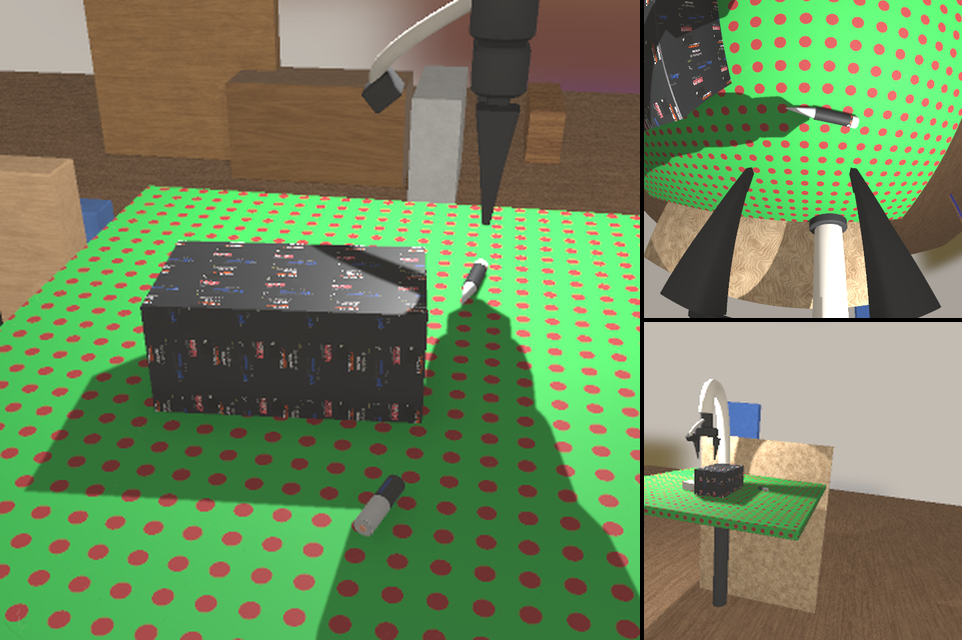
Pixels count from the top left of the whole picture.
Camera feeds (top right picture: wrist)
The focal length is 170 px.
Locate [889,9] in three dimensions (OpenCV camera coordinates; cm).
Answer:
(8.7, -16.1, 10.7)

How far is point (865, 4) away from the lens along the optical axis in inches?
4.30

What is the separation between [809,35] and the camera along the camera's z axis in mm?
140

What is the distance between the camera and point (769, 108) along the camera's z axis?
0.655ft

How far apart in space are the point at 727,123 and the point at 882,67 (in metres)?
0.213

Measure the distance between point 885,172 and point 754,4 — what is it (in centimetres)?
30.5

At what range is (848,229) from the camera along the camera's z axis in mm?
450

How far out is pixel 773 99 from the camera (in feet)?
0.630

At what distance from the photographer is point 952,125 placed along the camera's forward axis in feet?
0.602

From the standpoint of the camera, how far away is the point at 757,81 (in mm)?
178

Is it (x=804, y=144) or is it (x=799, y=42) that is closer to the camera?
(x=799, y=42)

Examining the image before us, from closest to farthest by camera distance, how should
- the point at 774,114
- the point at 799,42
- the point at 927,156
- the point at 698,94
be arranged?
the point at 698,94
the point at 799,42
the point at 774,114
the point at 927,156

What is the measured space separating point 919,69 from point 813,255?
0.461 metres

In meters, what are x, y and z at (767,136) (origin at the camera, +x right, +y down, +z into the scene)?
(-0.050, -0.032, 0.227)

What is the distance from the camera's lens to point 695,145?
0.247 metres

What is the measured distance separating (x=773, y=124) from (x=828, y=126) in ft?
0.239

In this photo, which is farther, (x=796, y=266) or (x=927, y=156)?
(x=796, y=266)
